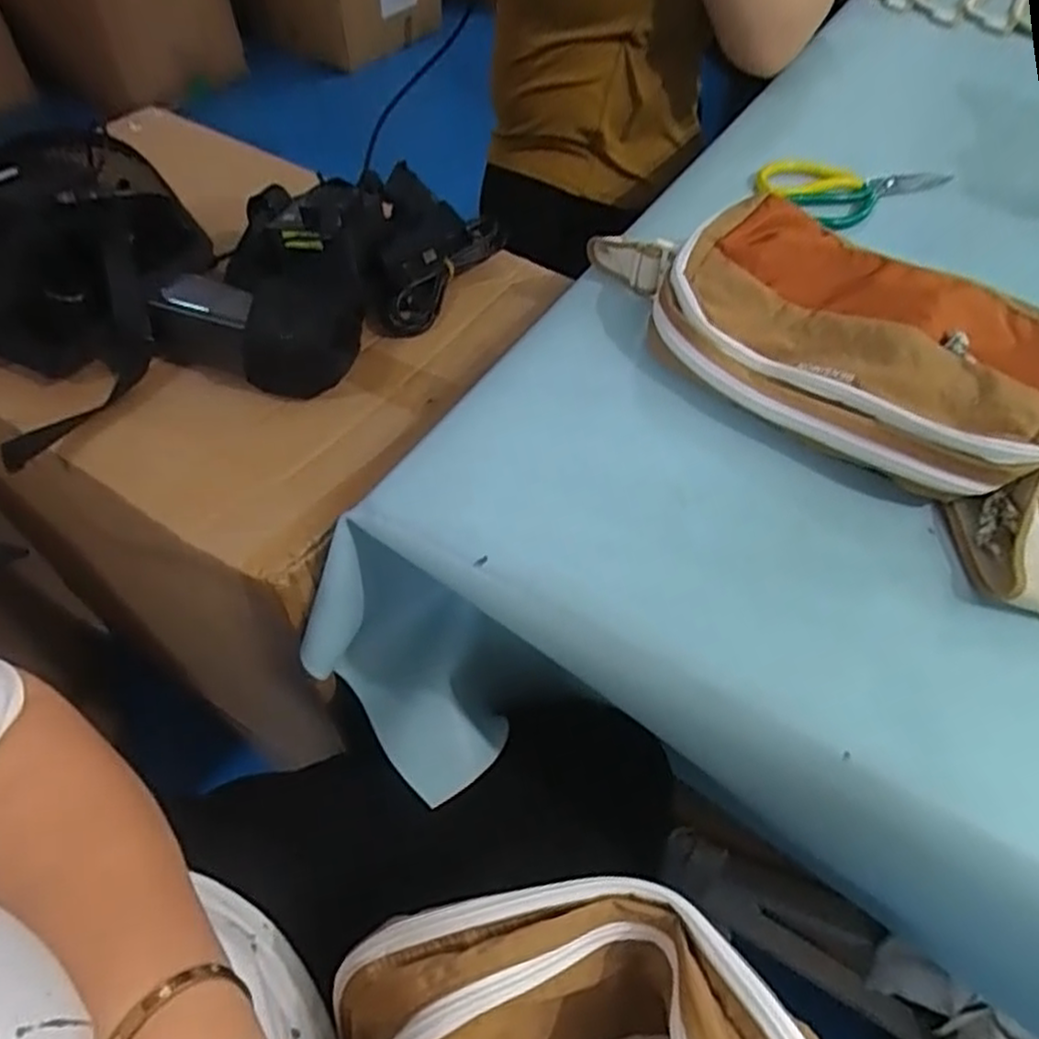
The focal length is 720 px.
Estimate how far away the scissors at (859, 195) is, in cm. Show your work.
Edges: (759, 168), (940, 186)
Real size across the view ~ 16.8 cm
Size in pixels = sqrt((940 - 759)**2 + (186 - 168)**2) = 182 px
Depth = focal length * real size / size in pixels = 720 * 16.8 / 182 = 66.5 cm
